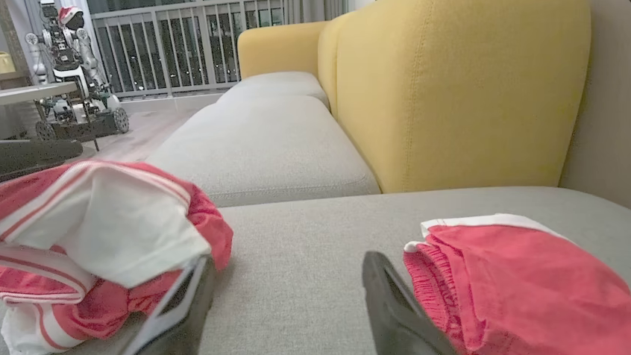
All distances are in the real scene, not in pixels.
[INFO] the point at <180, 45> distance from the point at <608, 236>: 425.6 centimeters
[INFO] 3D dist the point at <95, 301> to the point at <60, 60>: 309.9 centimeters
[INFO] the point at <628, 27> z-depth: 57.7 centimeters
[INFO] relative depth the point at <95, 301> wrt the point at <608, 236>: -14.3 centimeters
